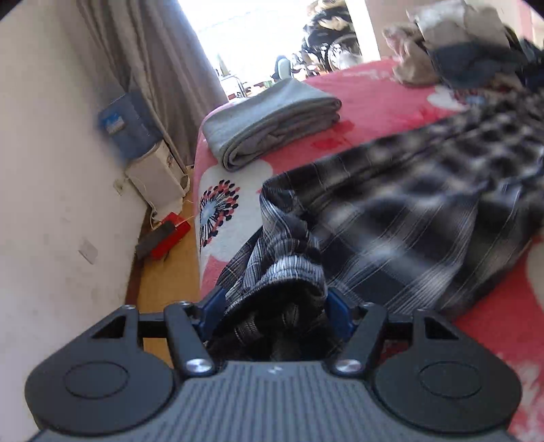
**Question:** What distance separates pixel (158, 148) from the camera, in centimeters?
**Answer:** 133.3 centimeters

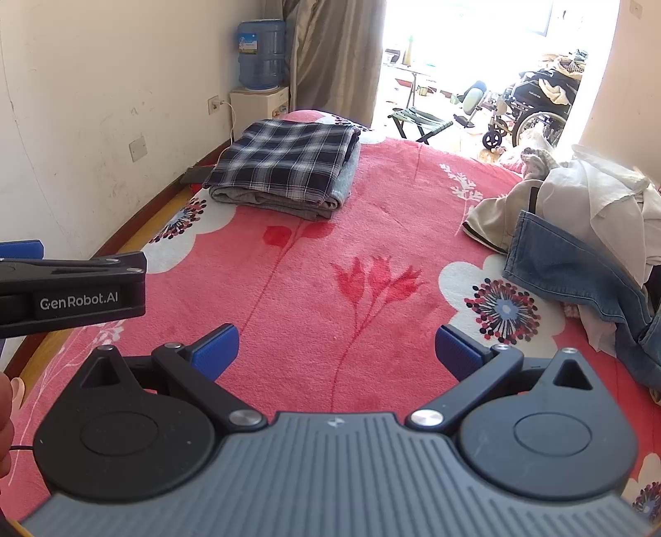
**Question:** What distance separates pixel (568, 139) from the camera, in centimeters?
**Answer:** 118.3 centimeters

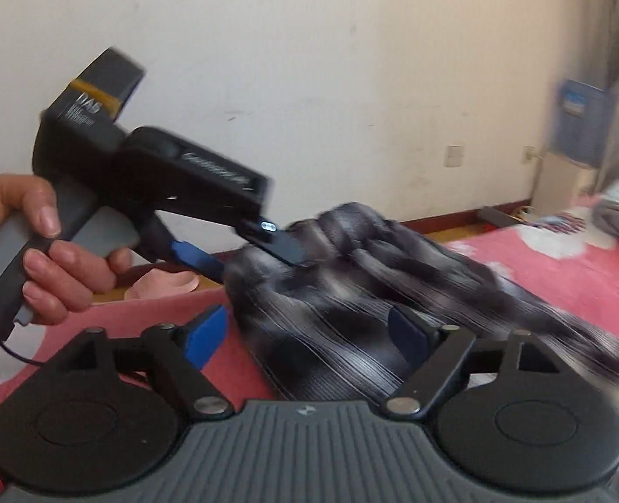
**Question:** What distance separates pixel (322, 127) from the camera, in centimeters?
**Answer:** 103.3 centimeters

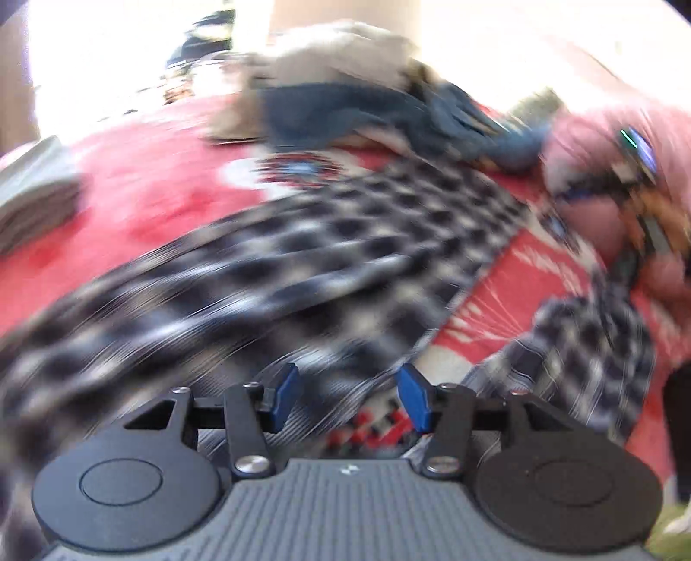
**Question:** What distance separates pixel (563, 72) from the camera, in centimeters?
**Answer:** 101.9 centimeters

